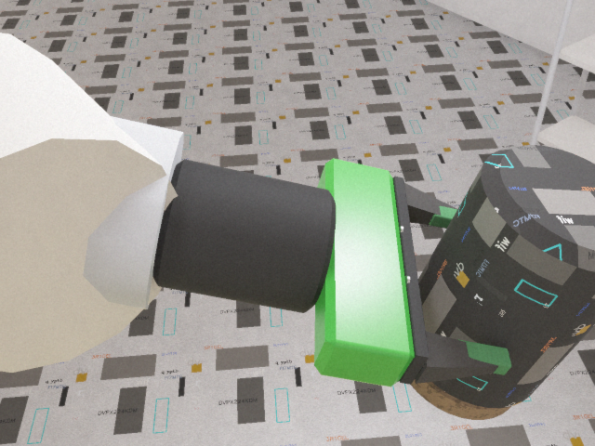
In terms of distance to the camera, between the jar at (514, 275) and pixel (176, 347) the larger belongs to pixel (176, 347).
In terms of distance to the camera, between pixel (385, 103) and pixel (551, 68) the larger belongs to pixel (385, 103).
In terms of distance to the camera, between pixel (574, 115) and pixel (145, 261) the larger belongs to pixel (574, 115).
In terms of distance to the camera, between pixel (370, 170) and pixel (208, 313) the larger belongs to pixel (208, 313).
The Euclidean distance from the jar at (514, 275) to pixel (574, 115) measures 1.7m.
